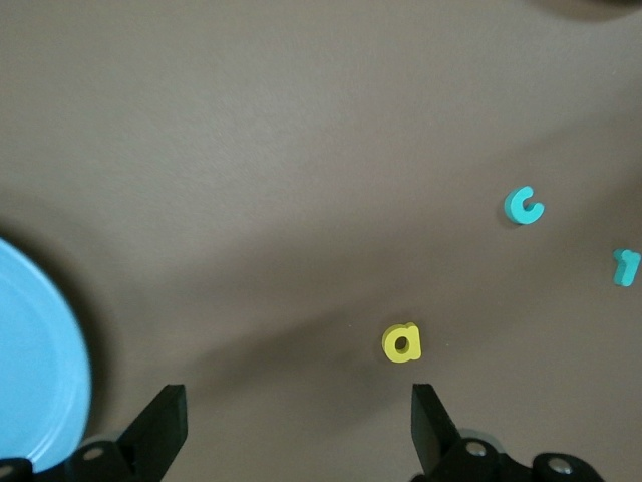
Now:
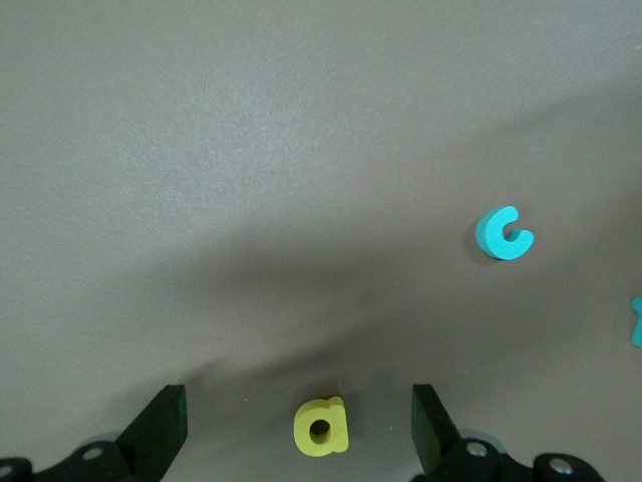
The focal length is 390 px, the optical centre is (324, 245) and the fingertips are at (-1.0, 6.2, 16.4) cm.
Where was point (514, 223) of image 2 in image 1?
[530, 198]
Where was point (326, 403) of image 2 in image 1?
[405, 326]
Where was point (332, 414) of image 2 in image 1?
[410, 333]
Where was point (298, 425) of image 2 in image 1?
[387, 341]
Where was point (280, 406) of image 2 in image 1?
[371, 331]
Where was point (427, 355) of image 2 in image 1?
[470, 293]
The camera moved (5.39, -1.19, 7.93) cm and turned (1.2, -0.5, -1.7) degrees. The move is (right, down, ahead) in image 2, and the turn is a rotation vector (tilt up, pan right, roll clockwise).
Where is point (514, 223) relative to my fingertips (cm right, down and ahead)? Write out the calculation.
In image 1: (530, 198)
Lens distortion: small, but the shift is too small to rely on once the turn is undone
Estimated depth ~ 18.8 cm
Right of the camera = (x - centre x) * depth / focal length = (514 - 324) * 18.8 / 390 = 9.2 cm
Down from the camera = (y - centre y) * depth / focal length = (223 - 245) * 18.8 / 390 = -1.1 cm
Offset = (right, down, depth) - fingertips = (9.2, -1.1, 18.8) - (-1.0, 6.2, 16.4) = (10.2, -7.3, 2.4) cm
Is that point where the fingertips would close? no
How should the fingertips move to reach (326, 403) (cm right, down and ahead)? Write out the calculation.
In image 1: (405, 326)
Lens distortion: small
Corrected for the turn = (405, 326) rotated by (-1.2, 0.5, 1.7) degrees = (406, 337)
Shift in x = 406 - 326 = 80 px
Pixels from centre = 406 - 324 = 82 px
Depth = (focal length * move right - pixels from centre * move ahead) / shift = (390 * 5.39 - 82 * 7.93) / 80 = (2102.1 - 650.26) / 80 = 1451.84 / 80 = 18.1 cm
Right of the camera = (x - centre x) * depth / focal length = (326 - 324) * 18.1 / 390 = 0.1 cm
Down from the camera = (y - centre y) * depth / focal length = (403 - 245) * 18.1 / 390 = 7.3 cm
Offset = (right, down, depth) - fingertips = (0.1, 7.3, 18.1) - (-1.0, 6.2, 16.4) = (1.1, 1.1, 1.7) cm
Is that point where the fingertips would close? no
